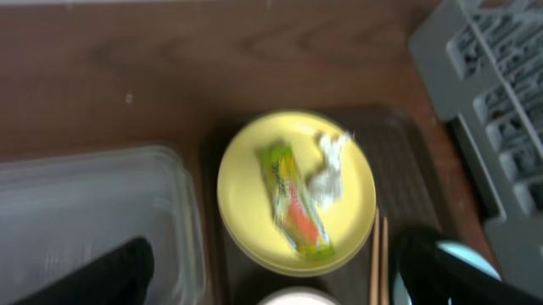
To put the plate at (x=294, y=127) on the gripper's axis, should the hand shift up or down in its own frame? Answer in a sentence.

In gripper coordinates, pointing straight at the plate at (x=294, y=127) requires the gripper to move down.

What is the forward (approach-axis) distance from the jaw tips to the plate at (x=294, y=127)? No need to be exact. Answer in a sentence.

To be level with the plate at (x=294, y=127), the gripper must still advance 254 mm.

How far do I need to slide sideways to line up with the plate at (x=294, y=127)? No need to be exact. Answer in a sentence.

Seen from the wrist camera, the plate at (x=294, y=127) is offset from the fingertips by 26 mm right.

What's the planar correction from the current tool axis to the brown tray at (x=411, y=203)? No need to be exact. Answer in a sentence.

To center the brown tray at (x=411, y=203) on the tool axis, the gripper moves 179 mm right and 144 mm down.

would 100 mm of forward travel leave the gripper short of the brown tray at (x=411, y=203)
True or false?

true

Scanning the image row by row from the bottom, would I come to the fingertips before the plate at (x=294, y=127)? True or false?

True.

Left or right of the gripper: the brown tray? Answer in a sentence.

From the hand's current position, the brown tray is to the right.

